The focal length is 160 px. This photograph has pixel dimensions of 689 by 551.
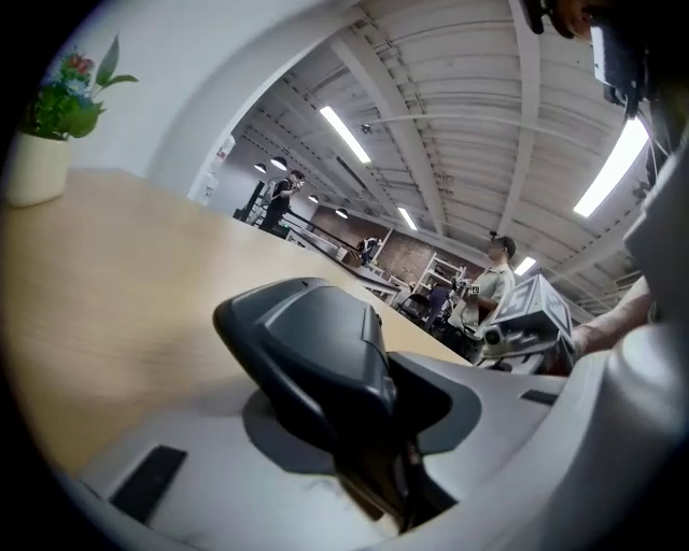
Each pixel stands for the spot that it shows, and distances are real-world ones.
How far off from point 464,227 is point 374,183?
8.672 feet

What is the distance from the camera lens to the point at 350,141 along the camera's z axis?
2.19 metres

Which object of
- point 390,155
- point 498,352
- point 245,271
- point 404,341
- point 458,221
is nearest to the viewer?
point 498,352

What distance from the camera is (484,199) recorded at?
2.44m

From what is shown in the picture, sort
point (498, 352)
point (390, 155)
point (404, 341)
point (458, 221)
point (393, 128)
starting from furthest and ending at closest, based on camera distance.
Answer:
1. point (458, 221)
2. point (390, 155)
3. point (393, 128)
4. point (404, 341)
5. point (498, 352)

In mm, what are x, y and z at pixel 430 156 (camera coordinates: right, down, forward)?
(1287, -2010, 2346)

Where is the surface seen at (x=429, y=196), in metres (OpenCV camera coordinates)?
(1.549, -1.598, 3.120)

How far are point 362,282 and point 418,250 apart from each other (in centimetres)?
369.5

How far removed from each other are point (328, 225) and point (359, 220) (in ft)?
3.16

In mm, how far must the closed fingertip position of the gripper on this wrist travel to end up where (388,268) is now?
4412

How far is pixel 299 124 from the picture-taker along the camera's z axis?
2719 mm

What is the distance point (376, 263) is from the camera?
4.55 meters

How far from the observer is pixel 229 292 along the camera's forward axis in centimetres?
17.0

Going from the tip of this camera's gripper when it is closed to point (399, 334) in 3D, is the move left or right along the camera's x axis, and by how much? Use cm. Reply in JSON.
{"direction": "right", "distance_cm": 10.0}

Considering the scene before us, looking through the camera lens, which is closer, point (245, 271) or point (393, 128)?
point (245, 271)

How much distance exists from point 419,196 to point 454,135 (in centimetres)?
198.8

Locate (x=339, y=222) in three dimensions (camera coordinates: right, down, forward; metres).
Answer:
(-0.516, -1.492, 4.808)

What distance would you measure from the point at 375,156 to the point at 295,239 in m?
2.80

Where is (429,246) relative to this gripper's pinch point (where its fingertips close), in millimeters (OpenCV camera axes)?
(2000, -717, 4138)

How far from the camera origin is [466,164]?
200.4 cm

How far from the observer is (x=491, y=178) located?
1.90 metres

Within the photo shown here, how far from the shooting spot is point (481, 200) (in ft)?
8.29

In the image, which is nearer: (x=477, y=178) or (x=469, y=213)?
(x=477, y=178)

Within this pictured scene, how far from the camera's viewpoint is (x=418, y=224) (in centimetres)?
432.2

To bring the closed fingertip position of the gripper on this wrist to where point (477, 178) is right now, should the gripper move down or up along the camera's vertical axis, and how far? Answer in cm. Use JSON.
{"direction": "up", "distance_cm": 161.1}

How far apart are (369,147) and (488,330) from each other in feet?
12.34
